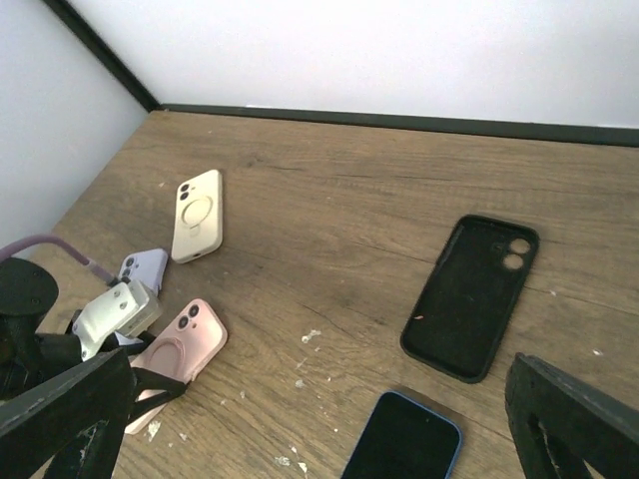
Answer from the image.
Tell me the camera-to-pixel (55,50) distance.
roughly 28.6 inches
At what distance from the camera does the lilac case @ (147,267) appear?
roughly 21.2 inches
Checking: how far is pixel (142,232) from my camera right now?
roughly 24.1 inches
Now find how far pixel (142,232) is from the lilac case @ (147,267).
roughly 3.8 inches
